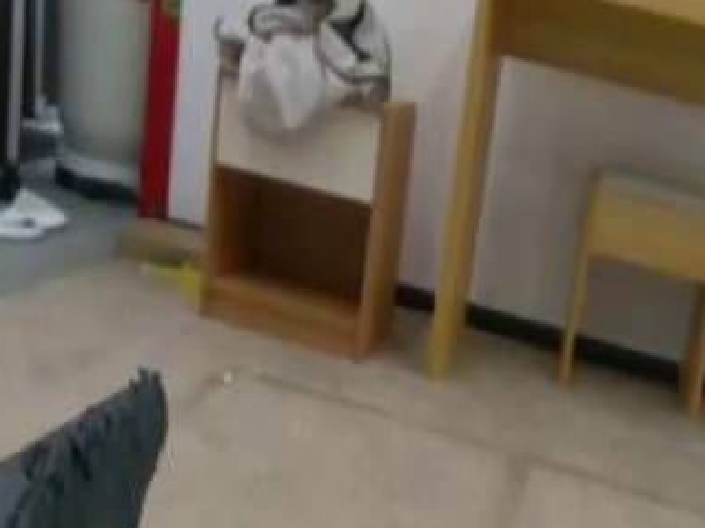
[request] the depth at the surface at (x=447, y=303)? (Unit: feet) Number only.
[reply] 7
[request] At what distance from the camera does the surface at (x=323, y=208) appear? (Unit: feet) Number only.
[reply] 8
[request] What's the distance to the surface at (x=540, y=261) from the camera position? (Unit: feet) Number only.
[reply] 8
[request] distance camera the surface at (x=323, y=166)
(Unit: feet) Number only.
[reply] 7
